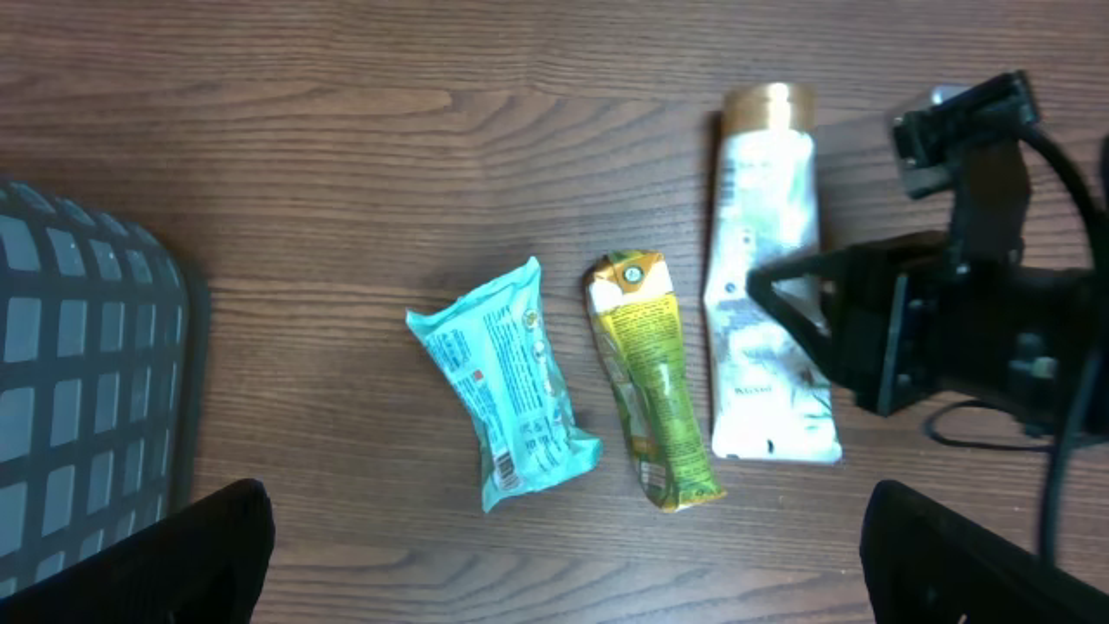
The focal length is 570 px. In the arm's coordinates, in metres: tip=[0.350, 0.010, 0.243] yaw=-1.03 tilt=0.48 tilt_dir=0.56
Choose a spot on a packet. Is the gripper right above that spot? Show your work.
Packet: pixel (482, 338)
Spot straight below the gripper: (558, 383)
Offset right in the image ≈ -0.043 m
Offset up in the image ≈ 0.024 m
Image right, in the arm's axes = (cos(yaw), sin(yaw)) = (cos(-1.03), sin(-1.03)) = (0.515, -0.857)
Image up, in the arm's axes = (-sin(yaw), cos(yaw)) = (0.857, 0.515)
Move = offset right × image right + offset up × image up = -0.043 × (0.515, -0.857) + 0.024 × (0.857, 0.515) = (-0.002, 0.049) m
New position = tip + move = (0.350, 0.010) + (-0.002, 0.049) = (0.348, 0.059) m
Length of the move = √((-0.002)² + 0.049²) = 0.049 m
Lined up (within 0.02 m)? 0.049 ≥ 0.02, so no
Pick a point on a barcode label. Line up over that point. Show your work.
Barcode label: pixel (506, 477)
Spot straight below the gripper: (558, 383)
Offset right in the image ≈ -0.028 m
Offset up in the image ≈ -0.054 m
Image right, in the arm's axes = (cos(yaw), sin(yaw)) = (cos(-1.03), sin(-1.03)) = (0.515, -0.857)
Image up, in the arm's axes = (-sin(yaw), cos(yaw)) = (0.857, 0.515)
Move = offset right × image right + offset up × image up = -0.028 × (0.515, -0.857) + (-0.054) × (0.857, 0.515) = (-0.061, -0.004) m
New position = tip + move = (0.350, 0.010) + (-0.061, -0.004) = (0.289, 0.006) m
Length of the move = √((-0.061)² + (-0.004)²) = 0.061 m
Lined up already (within 0.02 m)? 0.061 ≥ 0.02, so no
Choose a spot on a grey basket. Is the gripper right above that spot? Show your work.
Grey basket: pixel (101, 331)
Spot straight below the gripper: (558, 383)
Offset right in the image ≈ -0.198 m
Offset up in the image ≈ 0.027 m
Image right, in the arm's axes = (cos(yaw), sin(yaw)) = (cos(-1.03), sin(-1.03)) = (0.515, -0.857)
Image up, in the arm's axes = (-sin(yaw), cos(yaw)) = (0.857, 0.515)
Move = offset right × image right + offset up × image up = -0.198 × (0.515, -0.857) + 0.027 × (0.857, 0.515) = (-0.079, 0.184) m
New position = tip + move = (0.350, 0.010) + (-0.079, 0.184) = (0.271, 0.194) m
Length of the move = √((-0.079)² + 0.184²) = 0.200 m
Lined up (within 0.02 m)? 0.200 ≥ 0.02, so no
